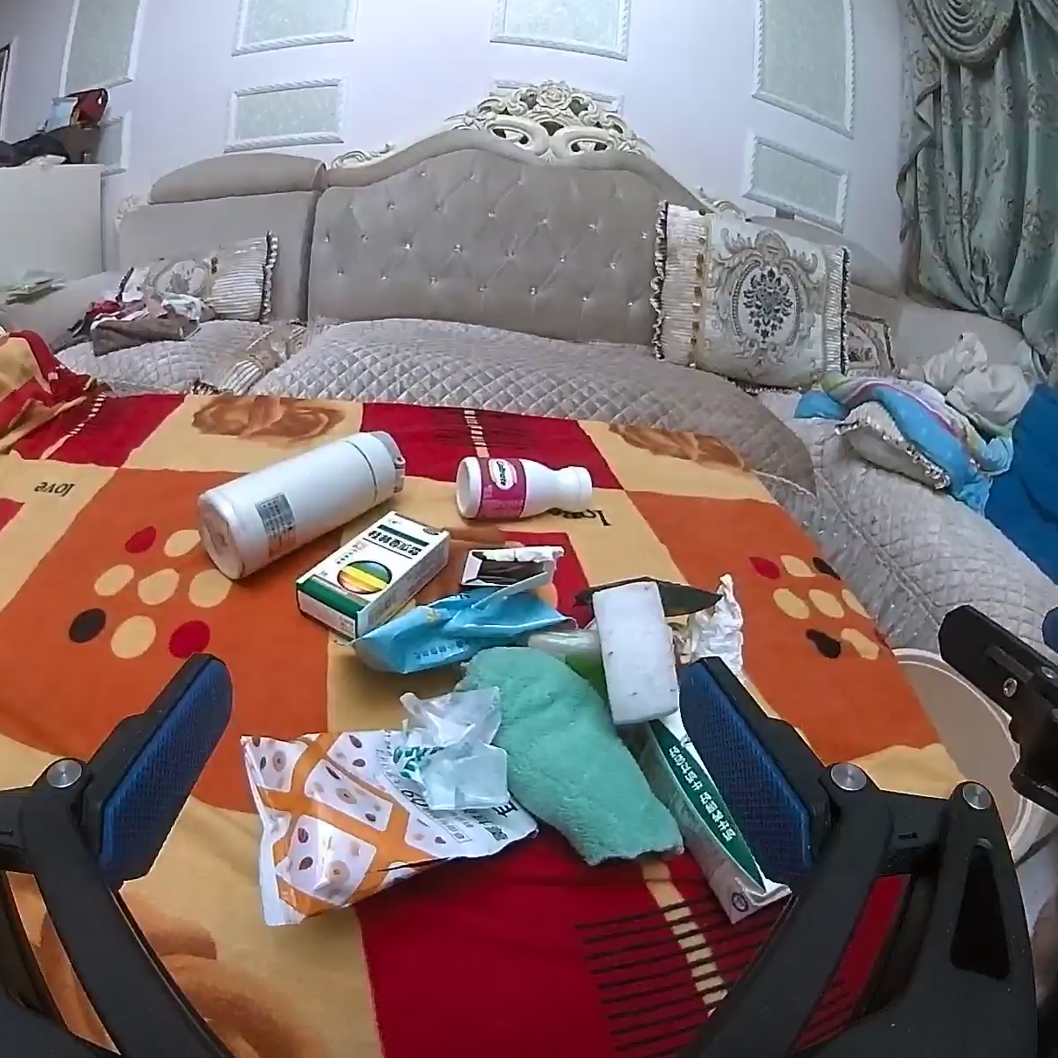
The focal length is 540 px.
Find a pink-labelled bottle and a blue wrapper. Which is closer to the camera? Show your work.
Pink-labelled bottle: at (517, 487), depth ≈ 42.2 cm
Blue wrapper: at (456, 635), depth ≈ 26.9 cm
Depths: 26.9 < 42.2
Answer: blue wrapper
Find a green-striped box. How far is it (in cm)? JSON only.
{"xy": [373, 583], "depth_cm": 32.3}
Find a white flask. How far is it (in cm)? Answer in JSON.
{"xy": [298, 504], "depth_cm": 35.9}
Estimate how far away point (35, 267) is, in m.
1.307
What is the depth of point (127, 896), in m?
0.156
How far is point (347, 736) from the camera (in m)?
0.214
